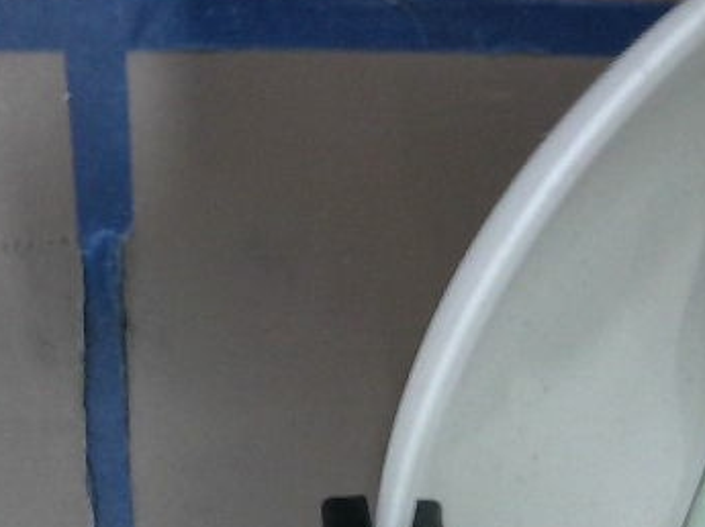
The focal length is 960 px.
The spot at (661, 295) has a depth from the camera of 165 mm.
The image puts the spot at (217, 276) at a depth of 178 mm.
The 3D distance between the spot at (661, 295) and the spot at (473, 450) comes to 42 mm.
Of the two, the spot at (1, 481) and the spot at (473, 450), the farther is the spot at (1, 481).
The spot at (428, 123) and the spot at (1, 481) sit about 109 mm from each other.
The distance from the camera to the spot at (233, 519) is 201 mm.
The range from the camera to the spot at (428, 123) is 175 mm.
